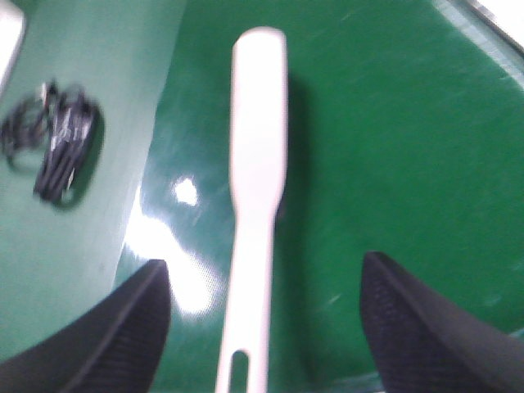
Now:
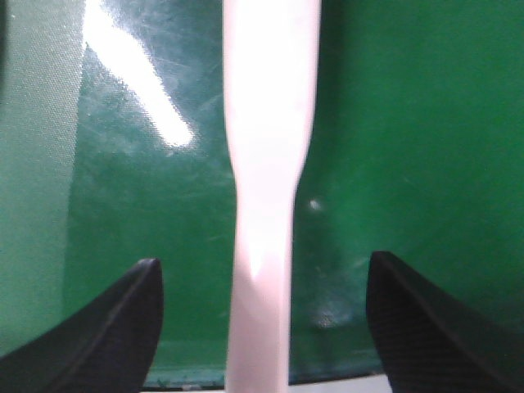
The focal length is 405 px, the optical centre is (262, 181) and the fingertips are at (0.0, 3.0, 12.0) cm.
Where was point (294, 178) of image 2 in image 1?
[274, 202]
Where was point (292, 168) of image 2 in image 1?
[273, 192]
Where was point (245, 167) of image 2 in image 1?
[242, 197]
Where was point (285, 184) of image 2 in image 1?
[267, 205]
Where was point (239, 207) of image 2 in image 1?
[238, 225]
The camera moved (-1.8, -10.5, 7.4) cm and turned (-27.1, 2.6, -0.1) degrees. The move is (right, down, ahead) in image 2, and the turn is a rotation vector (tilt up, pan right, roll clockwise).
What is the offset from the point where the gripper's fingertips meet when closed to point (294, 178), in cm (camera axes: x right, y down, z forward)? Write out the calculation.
In image 1: (274, 202)
Lens distortion: small
Corrected for the turn = (274, 202) rotated by (27.1, -2.6, 0.1) degrees = (256, 0)
Shift in y = 0 - 178 = -178 px
Pixels from centre = 0 - 181 = -181 px
Depth = (focal length · move down - pixels from centre · move ahead) / shift = (405 · (-10.5) - (-181) · 7.4) / (-178) = (-4252.5 - (-1339.4)) / (-178) = -2913.1 / (-178) = 16.4 cm
Right of the camera = (x - centre x) · depth / focal length = (294 - 262) · 16.4 / 405 = 1.3 cm
Down from the camera = (y - centre y) · depth / focal length = (178 - 181) · 16.4 / 405 = -0.1 cm
From the fingertips = (right, down, depth) - fingertips = (1.3, -0.1, 16.4) - (0.0, 3.0, 12.0) = (1.3, -3.1, 4.4) cm
Between the fingers? no
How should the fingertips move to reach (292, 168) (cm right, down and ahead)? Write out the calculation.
In image 1: (273, 192)
Lens distortion: small
Corrected for the turn = (273, 192) rotated by (27.1, -2.6, 0.1) degrees = (255, -13)
Shift in y = -13 - 168 = -181 px
Pixels from centre = -13 - 181 = -194 px
Depth = (focal length · move down - pixels from centre · move ahead) / shift = (405 · (-10.5) - (-194) · 7.4) / (-181) = (-4252.5 - (-1435.6)) / (-181) = -2816.9 / (-181) = 15.6 cm
Right of the camera = (x - centre x) · depth / focal length = (292 - 262) · 15.6 / 405 = 1.2 cm
Down from the camera = (y - centre y) · depth / focal length = (168 - 181) · 15.6 / 405 = -0.5 cm
From the fingertips = (right, down, depth) - fingertips = (1.2, -0.5, 15.6) - (0.0, 3.0, 12.0) = (1.2, -3.5, 3.6) cm
Between the fingers? no
